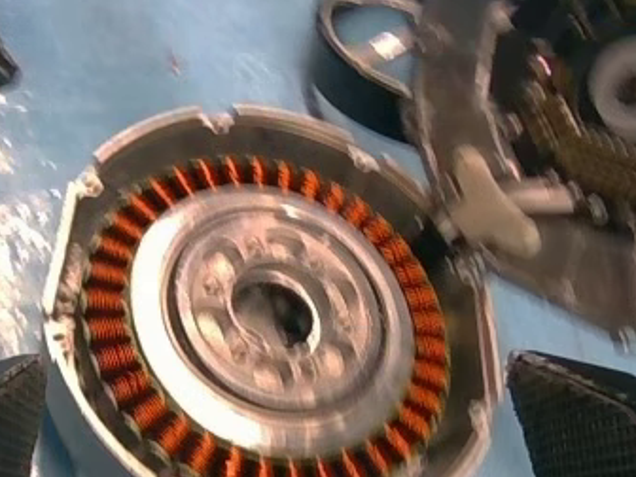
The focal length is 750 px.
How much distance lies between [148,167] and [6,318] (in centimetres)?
4.8

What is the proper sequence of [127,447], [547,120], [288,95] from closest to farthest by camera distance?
[127,447] → [547,120] → [288,95]

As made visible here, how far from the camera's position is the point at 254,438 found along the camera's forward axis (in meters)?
0.14

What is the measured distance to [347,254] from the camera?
0.17 metres

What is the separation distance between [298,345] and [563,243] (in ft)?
0.18

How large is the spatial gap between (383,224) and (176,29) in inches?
4.15

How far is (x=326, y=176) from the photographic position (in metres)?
0.18

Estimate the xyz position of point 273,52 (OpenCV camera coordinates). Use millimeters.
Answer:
(-15, -61, 251)

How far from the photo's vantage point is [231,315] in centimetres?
14.8

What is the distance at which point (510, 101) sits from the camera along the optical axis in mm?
155

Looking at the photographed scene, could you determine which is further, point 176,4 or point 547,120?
point 176,4

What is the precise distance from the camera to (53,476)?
0.481 feet

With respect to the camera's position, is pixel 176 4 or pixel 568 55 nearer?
pixel 568 55

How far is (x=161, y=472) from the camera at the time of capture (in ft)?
0.42

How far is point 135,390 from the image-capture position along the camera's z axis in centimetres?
13.3

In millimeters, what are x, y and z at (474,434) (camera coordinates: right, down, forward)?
(30, 38, 150)

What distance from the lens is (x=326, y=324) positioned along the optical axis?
15.4 centimetres

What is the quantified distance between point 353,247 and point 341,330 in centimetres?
2.1

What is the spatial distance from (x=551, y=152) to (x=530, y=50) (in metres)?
0.02

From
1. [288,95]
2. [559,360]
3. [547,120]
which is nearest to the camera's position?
[559,360]

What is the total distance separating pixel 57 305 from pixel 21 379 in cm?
5.0

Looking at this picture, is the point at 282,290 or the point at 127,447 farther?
the point at 282,290

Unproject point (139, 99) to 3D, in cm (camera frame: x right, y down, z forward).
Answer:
(-5.2, -4.1, 21.6)
